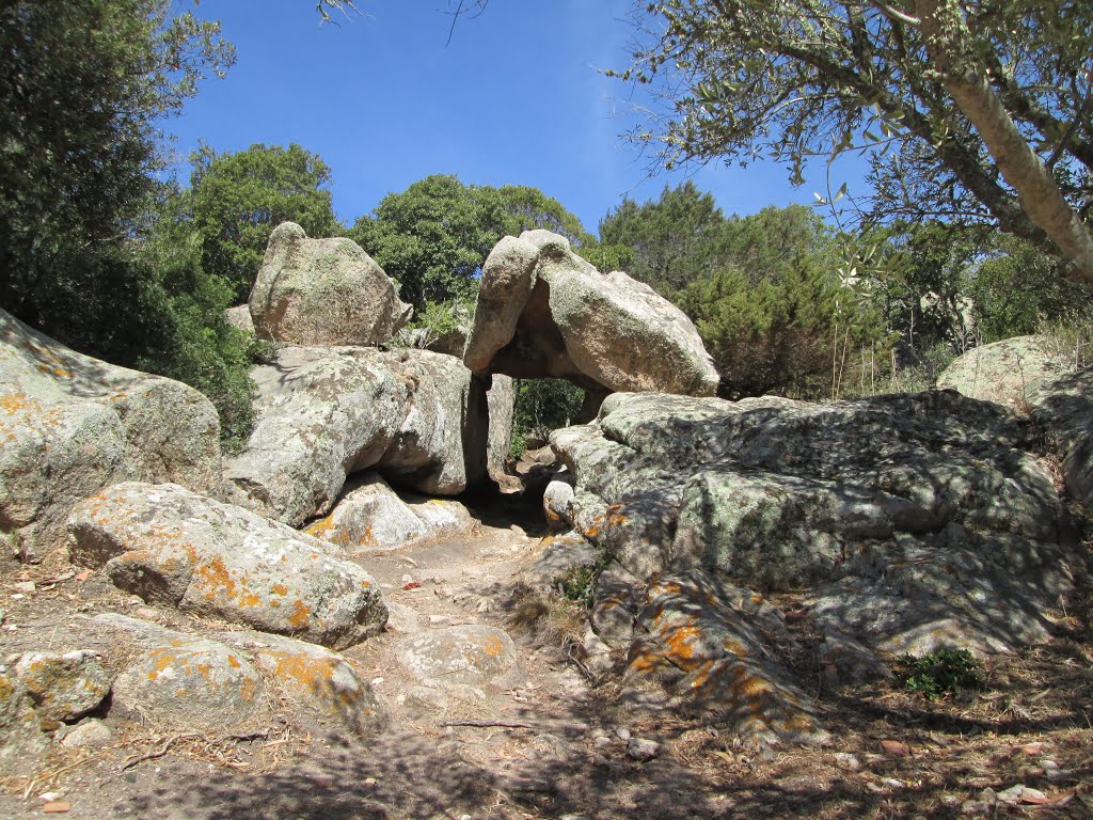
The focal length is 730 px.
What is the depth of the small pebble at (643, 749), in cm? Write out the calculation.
Edges: (626, 749), (660, 749)
Real size ≈ 18.7 cm
Apparent size = 660 - 626 = 34 px
Distance = focal length * real size / apparent size = 730 * 18.7 / 34 = 401.5 cm
